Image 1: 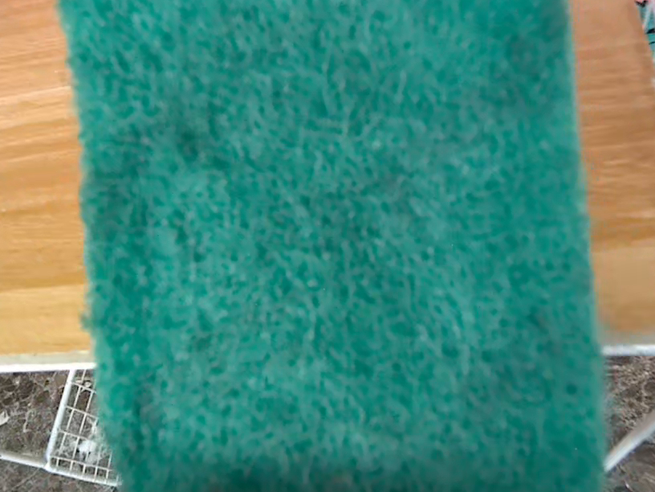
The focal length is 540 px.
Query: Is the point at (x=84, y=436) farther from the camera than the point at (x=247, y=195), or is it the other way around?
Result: the point at (x=84, y=436)
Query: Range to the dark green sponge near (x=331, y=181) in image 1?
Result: approx. 0.069 m
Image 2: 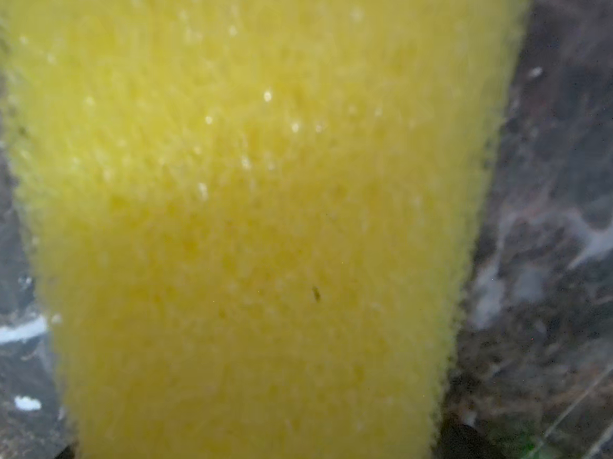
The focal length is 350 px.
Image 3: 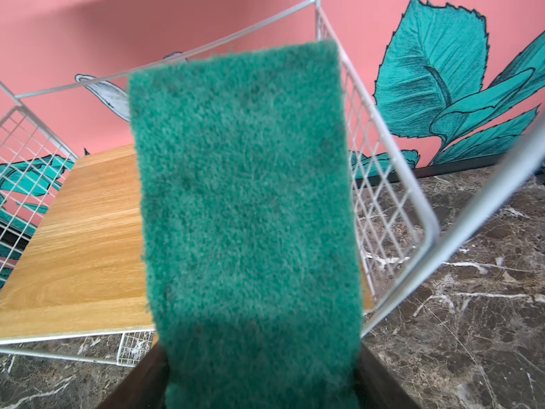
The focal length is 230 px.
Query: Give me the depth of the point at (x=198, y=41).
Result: approx. 0.302 m
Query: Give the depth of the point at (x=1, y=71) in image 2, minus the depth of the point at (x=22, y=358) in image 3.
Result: -0.331 m
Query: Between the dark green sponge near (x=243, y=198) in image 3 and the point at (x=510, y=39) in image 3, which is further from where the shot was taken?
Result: the point at (x=510, y=39) in image 3
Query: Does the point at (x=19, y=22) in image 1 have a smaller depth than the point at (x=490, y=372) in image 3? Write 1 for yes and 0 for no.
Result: 1
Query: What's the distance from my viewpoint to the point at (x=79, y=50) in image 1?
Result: approx. 0.073 m
